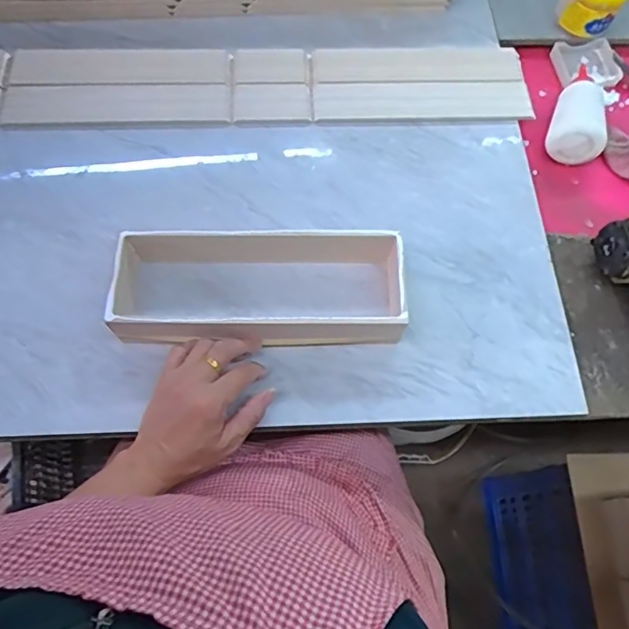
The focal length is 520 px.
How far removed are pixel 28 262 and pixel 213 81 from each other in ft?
1.02

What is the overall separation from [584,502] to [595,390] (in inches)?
11.88

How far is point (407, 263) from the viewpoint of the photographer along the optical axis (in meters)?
0.57

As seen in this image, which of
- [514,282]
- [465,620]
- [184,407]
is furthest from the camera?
[465,620]

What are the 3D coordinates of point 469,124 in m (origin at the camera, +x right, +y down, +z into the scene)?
(0.194, -0.238, 0.656)

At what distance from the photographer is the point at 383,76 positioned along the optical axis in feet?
2.21

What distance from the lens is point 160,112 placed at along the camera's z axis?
25.13 inches

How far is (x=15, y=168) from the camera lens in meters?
0.63

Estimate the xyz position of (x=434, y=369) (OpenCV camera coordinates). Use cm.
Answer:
(12.1, 5.6, 53.0)

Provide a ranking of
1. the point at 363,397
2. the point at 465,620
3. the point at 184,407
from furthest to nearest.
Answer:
the point at 465,620 → the point at 363,397 → the point at 184,407

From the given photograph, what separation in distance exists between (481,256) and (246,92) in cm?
35.4

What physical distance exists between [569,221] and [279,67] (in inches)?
16.07

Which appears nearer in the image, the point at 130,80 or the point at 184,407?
the point at 184,407

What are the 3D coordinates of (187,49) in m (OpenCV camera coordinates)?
(-0.166, -0.348, 0.688)

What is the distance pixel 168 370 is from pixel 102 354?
0.09 meters

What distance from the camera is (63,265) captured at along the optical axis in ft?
1.85

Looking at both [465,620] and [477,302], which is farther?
[465,620]

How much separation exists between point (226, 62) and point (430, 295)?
399mm

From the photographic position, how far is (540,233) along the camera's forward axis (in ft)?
1.94

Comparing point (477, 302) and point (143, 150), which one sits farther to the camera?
point (143, 150)

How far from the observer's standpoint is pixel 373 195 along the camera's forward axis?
24.48 inches

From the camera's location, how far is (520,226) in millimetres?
596

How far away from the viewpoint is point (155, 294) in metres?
0.54
